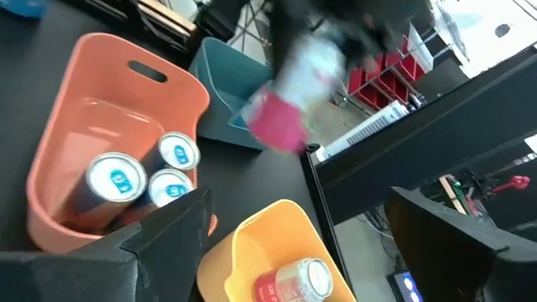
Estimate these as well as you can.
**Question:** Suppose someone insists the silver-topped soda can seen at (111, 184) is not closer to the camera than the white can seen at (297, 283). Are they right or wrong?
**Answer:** Wrong.

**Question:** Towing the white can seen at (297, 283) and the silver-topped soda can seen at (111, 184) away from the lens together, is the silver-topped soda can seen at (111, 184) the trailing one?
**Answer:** Yes.

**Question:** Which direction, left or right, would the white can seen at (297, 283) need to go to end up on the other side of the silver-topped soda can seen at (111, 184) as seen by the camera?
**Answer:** Left.

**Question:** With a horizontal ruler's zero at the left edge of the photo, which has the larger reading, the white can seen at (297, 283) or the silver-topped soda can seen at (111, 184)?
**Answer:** The white can.

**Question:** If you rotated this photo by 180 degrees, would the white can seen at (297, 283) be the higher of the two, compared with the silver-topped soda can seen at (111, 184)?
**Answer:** Yes.

